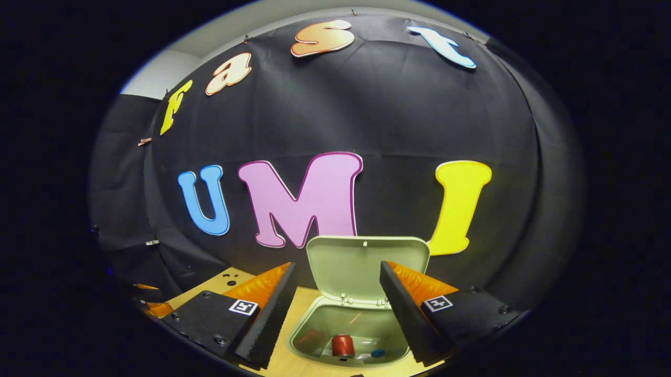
The surface at (x=310, y=112) — depth? Write numbers in words.
Answer:
thirty-four centimetres
Estimate how far the surface at (x=453, y=175) lies from the surface at (x=345, y=283) in the physical scene. Write numbers in words.
Answer:
thirty-three centimetres
In this picture, how far from the camera is the surface at (x=367, y=304)? Write numbers in words.
Answer:
twenty-five centimetres
How long would a straight line from the surface at (x=338, y=206) to the surface at (x=367, y=304) be? Write numbers in words.
Answer:
twenty-five centimetres
What depth would a depth sensor at the camera report for the surface at (x=453, y=175)? Write numbers in words.
Answer:
thirty centimetres
Find the distance between the surface at (x=423, y=98) and the camera. Write numbers in words.
Answer:
twenty-seven centimetres
How far away does the surface at (x=345, y=283) sit from the point where this was shot? Write numbers in words.
Answer:
twenty-five centimetres
